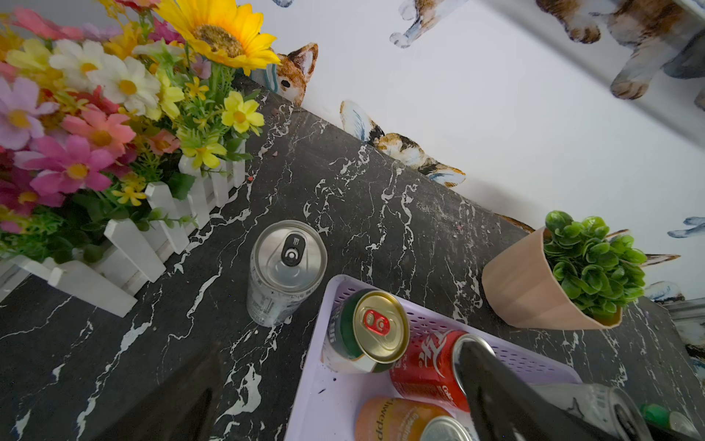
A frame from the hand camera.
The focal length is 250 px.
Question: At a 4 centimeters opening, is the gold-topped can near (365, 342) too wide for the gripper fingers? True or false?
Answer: True.

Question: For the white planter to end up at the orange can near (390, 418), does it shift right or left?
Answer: Right.

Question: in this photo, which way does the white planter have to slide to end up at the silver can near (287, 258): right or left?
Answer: Right.

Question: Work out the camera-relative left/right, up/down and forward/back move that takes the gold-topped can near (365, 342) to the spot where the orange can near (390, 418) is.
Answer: Right: 2.3 centimeters, down: 7.1 centimeters, forward: 1.5 centimeters.

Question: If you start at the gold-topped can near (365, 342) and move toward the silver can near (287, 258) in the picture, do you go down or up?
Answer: Up.

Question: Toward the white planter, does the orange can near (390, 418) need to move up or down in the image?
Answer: Up.

